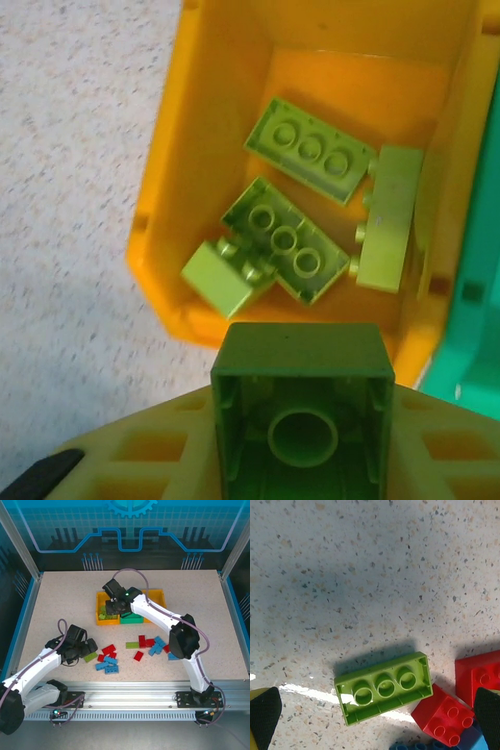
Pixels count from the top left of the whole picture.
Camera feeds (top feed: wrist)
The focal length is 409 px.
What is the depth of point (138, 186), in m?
0.250
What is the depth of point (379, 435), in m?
0.072
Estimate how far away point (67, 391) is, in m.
0.255
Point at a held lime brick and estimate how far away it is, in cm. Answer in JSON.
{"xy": [306, 418], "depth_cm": 8.0}
